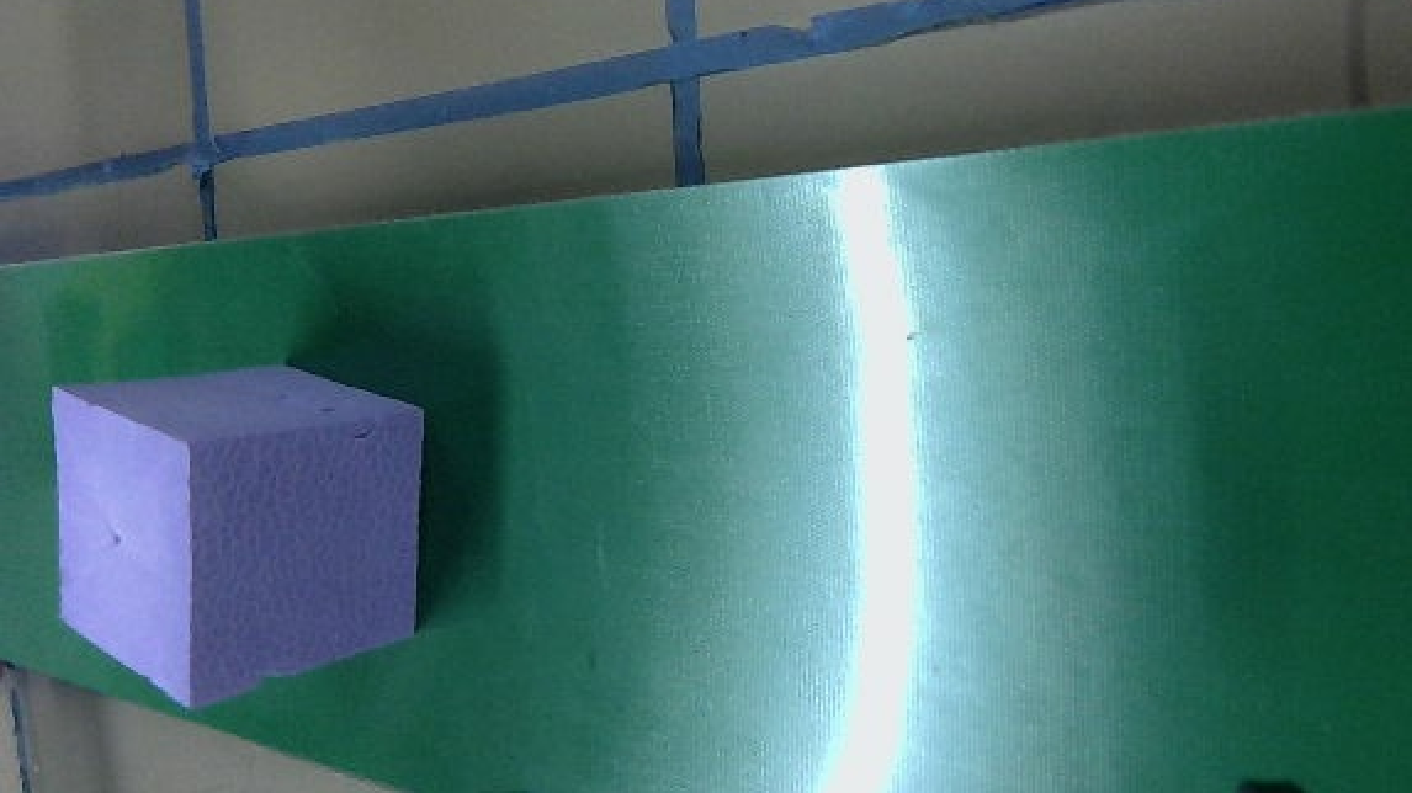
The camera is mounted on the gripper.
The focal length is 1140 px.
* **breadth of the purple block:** 8.3 cm
